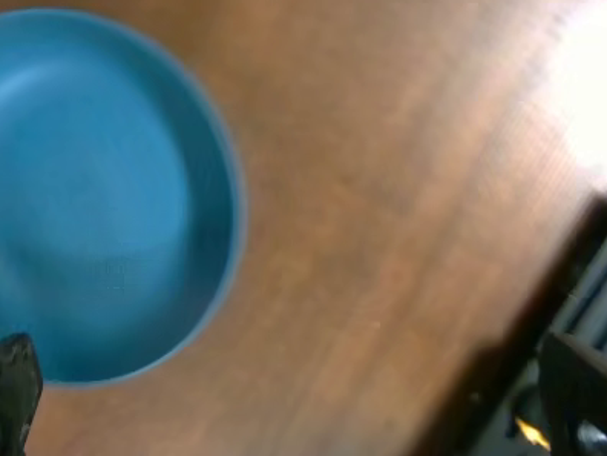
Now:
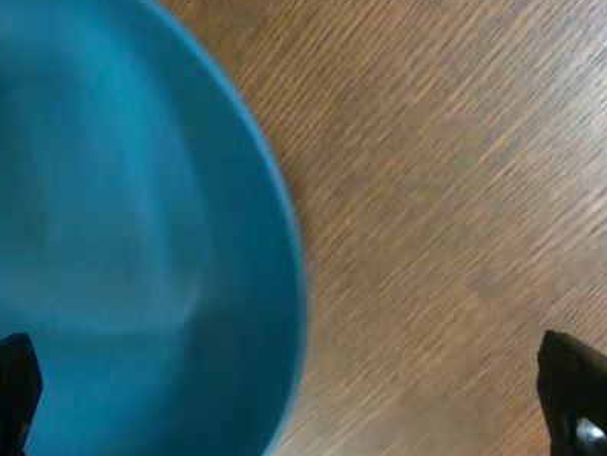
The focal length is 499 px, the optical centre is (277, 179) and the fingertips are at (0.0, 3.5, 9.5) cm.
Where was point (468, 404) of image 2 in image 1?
[353, 255]
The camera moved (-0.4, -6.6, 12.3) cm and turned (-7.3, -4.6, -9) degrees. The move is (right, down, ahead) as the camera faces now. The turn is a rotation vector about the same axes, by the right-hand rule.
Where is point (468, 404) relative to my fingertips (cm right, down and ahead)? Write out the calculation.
Same point in image 1: (353, 255)
Lens distortion: small
Without the rotation = (353, 255) rotated by (7.3, 4.6, 9) degrees = (385, 206)
Shift in y = 206 - 404 = -198 px
Pixels from centre = 206 - 179 = 27 px
Depth = (focal length * move down - pixels from centre * move ahead) / shift = (499 * (-6.6) - 27 * 12.3) / (-198) = (-3293.4 - 332.1) / (-198) = -3625.5 / (-198) = 18.3 cm
Right of the camera = (x - centre x) * depth / focal length = (468 - 277) * 18.3 / 499 = 7.0 cm
Down from the camera = (y - centre y) * depth / focal length = (404 - 179) * 18.3 / 499 = 8.3 cm
From the fingertips = (right, down, depth) - fingertips = (7.0, 8.3, 18.3) - (0.0, 3.5, 9.5) = (7.0, 4.8, 8.8) cm
Between the fingers? no
